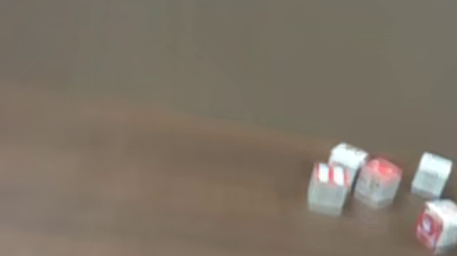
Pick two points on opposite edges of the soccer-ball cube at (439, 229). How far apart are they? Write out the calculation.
Real size ~ 4.5 cm
Edge pixels: (430, 249), (453, 203)
Size in the image = sqrt((453 - 430)**2 + (249 - 203)**2) = 51 px
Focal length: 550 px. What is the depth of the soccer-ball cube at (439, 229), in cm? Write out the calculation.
Distance = focal length * real size / size in the image = 550 * 4.5 / 51 = 48.5 cm
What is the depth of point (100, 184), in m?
0.462
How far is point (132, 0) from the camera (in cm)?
56.7
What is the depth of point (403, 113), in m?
0.627
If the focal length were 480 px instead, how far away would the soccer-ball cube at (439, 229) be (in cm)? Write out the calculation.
Distance = focal length * real size / size in the image = 480 * 4.5 / 51 = 42.4 cm
